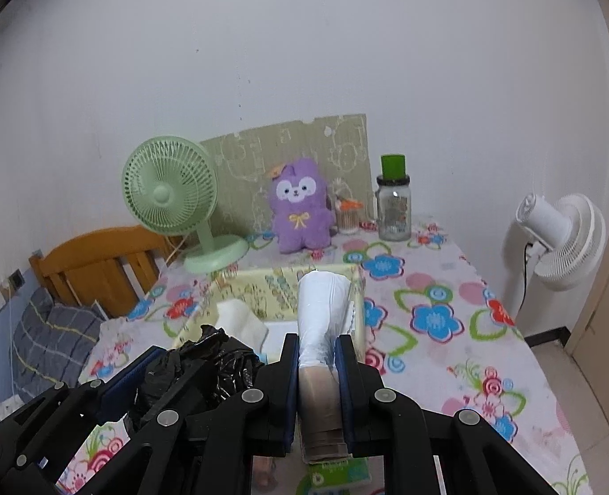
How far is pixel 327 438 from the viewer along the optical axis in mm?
82

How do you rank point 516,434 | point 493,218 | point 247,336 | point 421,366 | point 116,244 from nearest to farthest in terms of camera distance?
point 516,434, point 421,366, point 247,336, point 493,218, point 116,244

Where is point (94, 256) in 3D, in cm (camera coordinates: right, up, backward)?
(-77.0, -1.2, -78.6)

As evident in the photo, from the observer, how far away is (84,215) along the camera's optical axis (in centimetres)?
74.4

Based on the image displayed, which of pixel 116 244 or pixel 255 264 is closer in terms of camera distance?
pixel 255 264

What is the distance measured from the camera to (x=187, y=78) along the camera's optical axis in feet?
1.86

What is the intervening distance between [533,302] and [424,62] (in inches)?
38.88

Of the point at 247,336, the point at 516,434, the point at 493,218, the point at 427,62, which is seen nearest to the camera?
the point at 516,434

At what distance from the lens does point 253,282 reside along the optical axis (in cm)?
36.9

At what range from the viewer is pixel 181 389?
0.319 feet

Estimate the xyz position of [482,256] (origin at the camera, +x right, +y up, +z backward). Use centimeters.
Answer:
(56.2, -1.6, -73.4)

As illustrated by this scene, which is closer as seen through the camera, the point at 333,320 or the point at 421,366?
the point at 333,320

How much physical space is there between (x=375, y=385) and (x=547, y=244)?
0.76 m

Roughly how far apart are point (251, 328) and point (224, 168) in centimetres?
48.2

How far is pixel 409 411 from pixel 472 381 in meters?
0.27

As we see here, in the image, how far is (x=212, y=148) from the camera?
0.66 m

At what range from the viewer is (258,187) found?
701 mm

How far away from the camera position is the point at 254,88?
0.58 meters

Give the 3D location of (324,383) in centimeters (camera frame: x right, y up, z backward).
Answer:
(0.7, -5.1, -9.4)

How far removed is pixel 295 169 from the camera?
25.11 inches

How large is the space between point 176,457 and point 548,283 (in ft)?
2.74

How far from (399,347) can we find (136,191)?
55.3 centimetres

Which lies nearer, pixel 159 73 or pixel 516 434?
pixel 516 434
